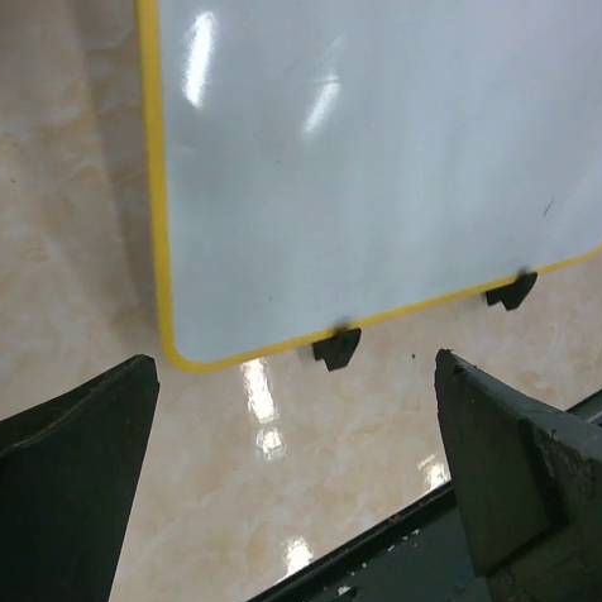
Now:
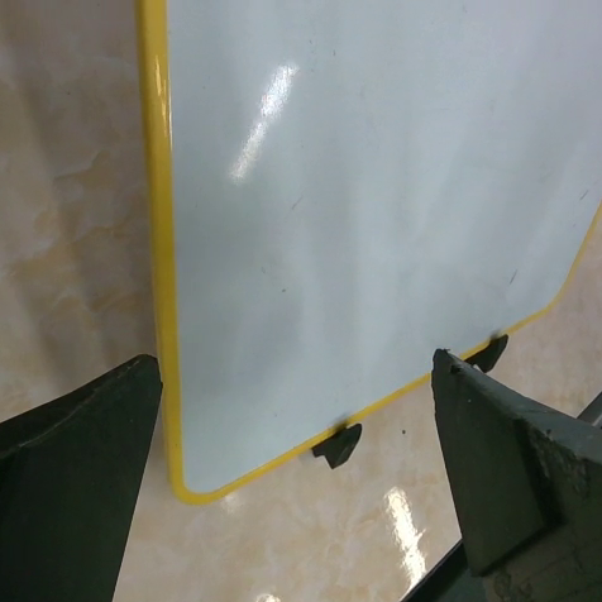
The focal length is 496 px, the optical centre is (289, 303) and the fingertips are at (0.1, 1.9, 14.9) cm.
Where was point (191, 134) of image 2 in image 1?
out of view
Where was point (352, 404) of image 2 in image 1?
[354, 307]
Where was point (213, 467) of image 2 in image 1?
[204, 335]
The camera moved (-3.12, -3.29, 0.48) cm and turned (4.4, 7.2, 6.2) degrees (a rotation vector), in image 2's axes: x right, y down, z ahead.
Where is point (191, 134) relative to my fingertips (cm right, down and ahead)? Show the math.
Same point in image 1: out of view, so can't triangulate
Depth ≈ 13.4 cm
Right of the camera = (x - centre x) × depth / focal length = (191 - 289) × 13.4 / 496 = -2.6 cm
Down from the camera = (y - centre y) × depth / focal length = (134 - 303) × 13.4 / 496 = -4.6 cm
From the fingertips = (right, down, depth) - fingertips = (-2.6, -4.6, 13.4) - (0.1, 1.9, 14.9) = (-2.7, -6.5, -1.5) cm
Between the fingers? no
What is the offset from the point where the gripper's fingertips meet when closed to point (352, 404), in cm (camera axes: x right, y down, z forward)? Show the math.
Same point in image 1: (354, 307)
Lens distortion: small
Without the rotation = (354, 307) rotated by (-4.4, -7.2, -6.2) degrees = (294, 341)
Shift in y = 341 - 404 = -63 px
Pixels from centre = 341 - 303 = 38 px
Depth = (focal length × move down - pixels from centre × move ahead) / shift = (496 × (-3.29) - 38 × 0.48) / (-63) = (-1631.84 - 18.24) / (-63) = -1650.08 / (-63) = 26.2 cm
Right of the camera = (x - centre x) × depth / focal length = (352 - 289) × 26.2 / 496 = 3.3 cm
Down from the camera = (y - centre y) × depth / focal length = (404 - 303) × 26.2 / 496 = 5.3 cm
From the fingertips = (right, down, depth) - fingertips = (3.3, 5.3, 26.2) - (0.1, 1.9, 14.9) = (3.2, 3.4, 11.3) cm
Between the fingers? no
